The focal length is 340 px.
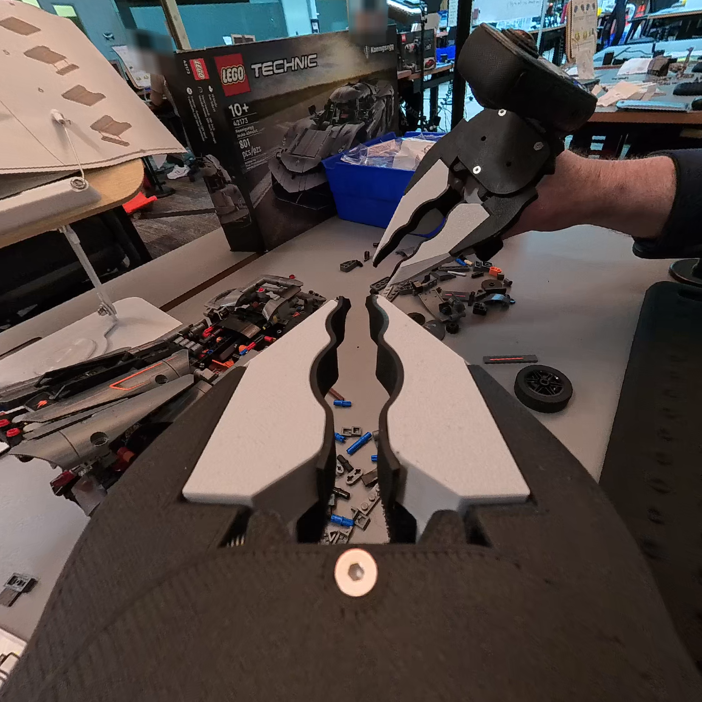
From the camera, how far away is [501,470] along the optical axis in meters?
0.068

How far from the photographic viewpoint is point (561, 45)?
13.518 feet

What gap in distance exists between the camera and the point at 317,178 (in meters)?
0.575

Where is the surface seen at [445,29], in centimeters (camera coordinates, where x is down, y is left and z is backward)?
(-309.7, -90.7, -313.3)

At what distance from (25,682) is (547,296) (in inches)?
17.62

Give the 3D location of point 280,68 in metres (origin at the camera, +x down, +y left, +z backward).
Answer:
(-0.389, 0.097, -0.455)

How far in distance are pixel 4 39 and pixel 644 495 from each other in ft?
2.177

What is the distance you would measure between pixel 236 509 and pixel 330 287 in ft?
1.362

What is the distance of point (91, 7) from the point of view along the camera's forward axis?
4.691 metres

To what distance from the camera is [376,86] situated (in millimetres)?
587

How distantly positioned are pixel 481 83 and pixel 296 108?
0.413 m

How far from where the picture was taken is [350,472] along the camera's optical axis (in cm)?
26.1

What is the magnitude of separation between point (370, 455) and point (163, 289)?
16.44 inches

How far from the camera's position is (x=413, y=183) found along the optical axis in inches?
11.34

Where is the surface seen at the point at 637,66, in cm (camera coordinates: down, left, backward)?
(-150.5, -150.9, -170.1)

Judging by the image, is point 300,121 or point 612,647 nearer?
point 612,647

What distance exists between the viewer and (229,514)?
6.2 centimetres

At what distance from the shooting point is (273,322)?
0.343 metres

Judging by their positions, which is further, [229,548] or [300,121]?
[300,121]

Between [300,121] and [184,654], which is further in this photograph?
[300,121]

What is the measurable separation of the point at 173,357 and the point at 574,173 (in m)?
0.355
